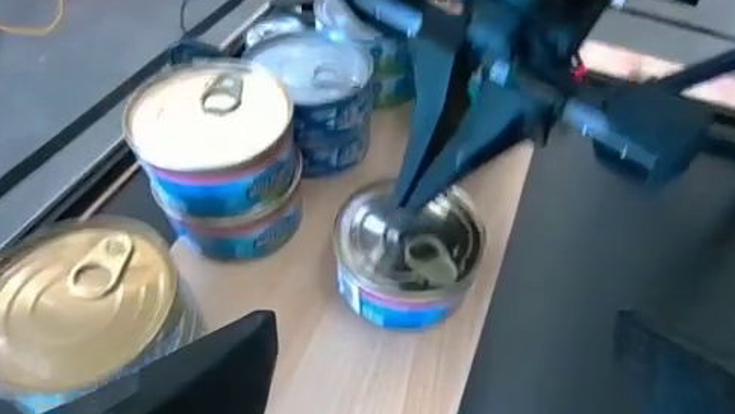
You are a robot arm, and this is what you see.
Prompt: Does the shiny round tin @ (323, 65) lie closer than 0.4 m to the tips of the claw? Yes or no?
Response: Yes.

Prompt: Along the viewing direction, how far away is the gold-lidded tin @ (76, 310)?
Response: Looks like 0.206 m.

Prompt: left or right of the jaws: the gold-lidded tin @ (76, 310)
Response: That's left.

